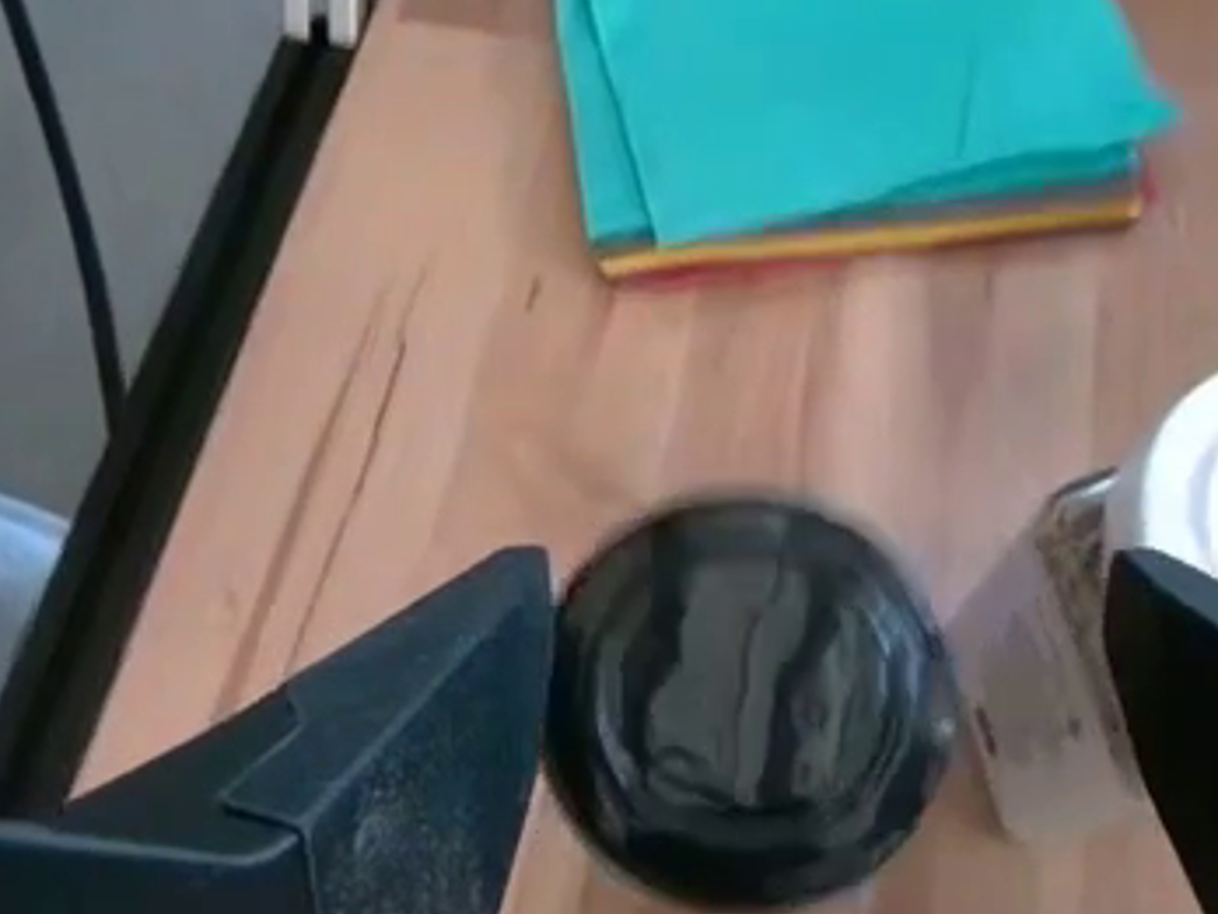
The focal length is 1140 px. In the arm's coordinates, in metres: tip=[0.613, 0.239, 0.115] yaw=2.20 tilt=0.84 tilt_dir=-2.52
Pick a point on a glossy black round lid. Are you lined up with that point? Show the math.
Glossy black round lid: at (813, 779)
Going straight down, the gripper lands at: (780, 786)
Offset right in the image ≈ -0.003 m
Offset up in the image ≈ -0.016 m
Image right, in the arm's axes = (cos(yaw), sin(yaw)) = (cos(2.20), sin(2.20)) = (-0.589, 0.808)
Image up, in the arm's axes = (-sin(yaw), cos(yaw)) = (-0.808, -0.589)
Move = offset right × image right + offset up × image up = -0.003 × (-0.589, 0.808) + (-0.016) × (-0.808, -0.589) = (0.015, 0.007) m
Target = tip + move = (0.613, 0.239) + (0.015, 0.007) = (0.628, 0.246) m
Length of the move = √(0.015² + 0.007²) = 0.017 m
Lined up (within 0.02 m)? 0.017 < 0.02, so yes
